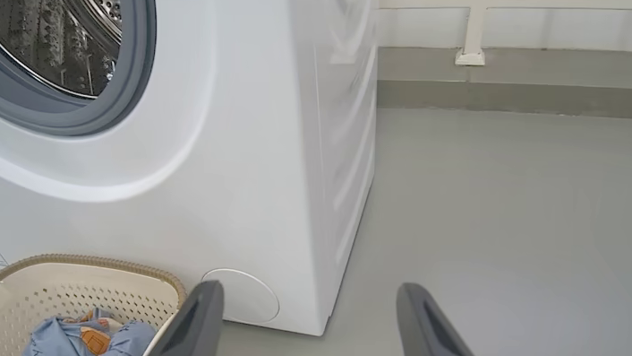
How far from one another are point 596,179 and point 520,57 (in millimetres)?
446

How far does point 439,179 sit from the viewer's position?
862mm

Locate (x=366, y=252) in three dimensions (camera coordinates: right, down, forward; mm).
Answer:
(80, 120, 710)

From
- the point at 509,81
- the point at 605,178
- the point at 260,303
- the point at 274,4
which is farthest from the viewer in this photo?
the point at 509,81

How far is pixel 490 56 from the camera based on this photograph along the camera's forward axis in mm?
1182

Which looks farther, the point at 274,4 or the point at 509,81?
the point at 509,81

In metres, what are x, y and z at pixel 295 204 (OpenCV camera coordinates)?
(-0.020, 0.027, 0.441)

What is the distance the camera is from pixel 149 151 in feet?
1.544

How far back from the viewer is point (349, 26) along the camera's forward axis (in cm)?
51.9

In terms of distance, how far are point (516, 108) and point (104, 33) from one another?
86.8 centimetres

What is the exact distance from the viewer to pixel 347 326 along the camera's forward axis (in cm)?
59.1

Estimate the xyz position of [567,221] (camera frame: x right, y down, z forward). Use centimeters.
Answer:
(40.9, 7.1, 73.7)

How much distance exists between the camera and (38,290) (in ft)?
1.866

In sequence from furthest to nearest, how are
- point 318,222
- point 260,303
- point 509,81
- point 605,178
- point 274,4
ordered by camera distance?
point 509,81 → point 605,178 → point 260,303 → point 318,222 → point 274,4

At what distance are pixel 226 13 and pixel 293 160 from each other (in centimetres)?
13.4

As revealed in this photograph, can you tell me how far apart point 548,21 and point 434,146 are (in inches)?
20.60

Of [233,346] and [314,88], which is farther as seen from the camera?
[233,346]

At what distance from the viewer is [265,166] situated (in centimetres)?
42.5

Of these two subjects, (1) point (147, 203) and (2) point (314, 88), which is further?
(1) point (147, 203)

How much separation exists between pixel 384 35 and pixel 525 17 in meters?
0.357

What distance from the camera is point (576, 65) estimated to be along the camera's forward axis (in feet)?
3.599

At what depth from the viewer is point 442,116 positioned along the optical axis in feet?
3.559

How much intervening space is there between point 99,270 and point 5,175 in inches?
6.42
